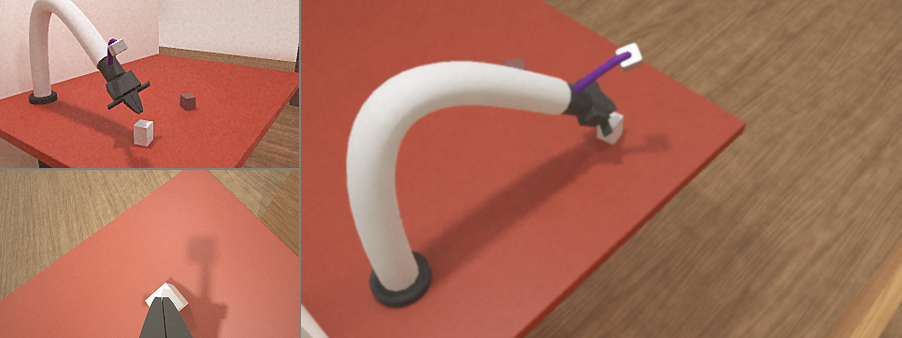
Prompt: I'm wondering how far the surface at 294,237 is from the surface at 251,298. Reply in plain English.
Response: The actual distance between the surface at 251,298 and the surface at 294,237 is close to 68.9 centimetres.

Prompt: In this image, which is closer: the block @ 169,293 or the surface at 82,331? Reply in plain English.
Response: Comparing the block @ 169,293 and the surface at 82,331, the smaller distance from the camera belongs to the block @ 169,293.

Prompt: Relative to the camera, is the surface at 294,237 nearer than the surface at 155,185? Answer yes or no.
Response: yes

